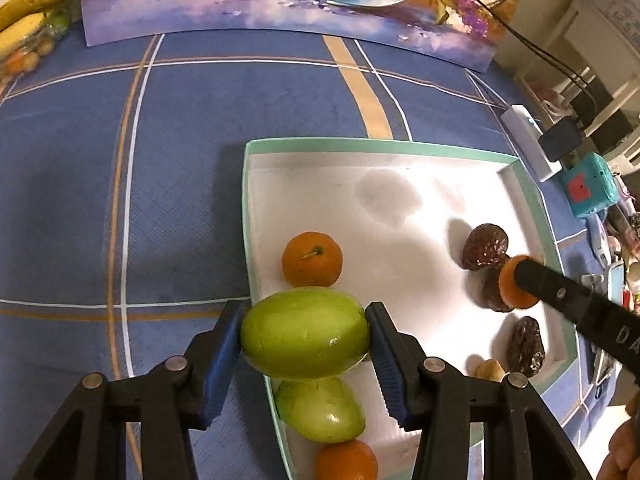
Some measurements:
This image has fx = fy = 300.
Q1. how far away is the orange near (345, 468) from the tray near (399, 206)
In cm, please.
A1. Somewhere around 18.6 cm.

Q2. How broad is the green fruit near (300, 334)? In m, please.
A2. I'd say 0.046 m.

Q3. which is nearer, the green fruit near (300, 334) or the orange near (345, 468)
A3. The green fruit is nearer the lens.

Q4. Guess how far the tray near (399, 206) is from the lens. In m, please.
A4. Looks like 0.222 m.

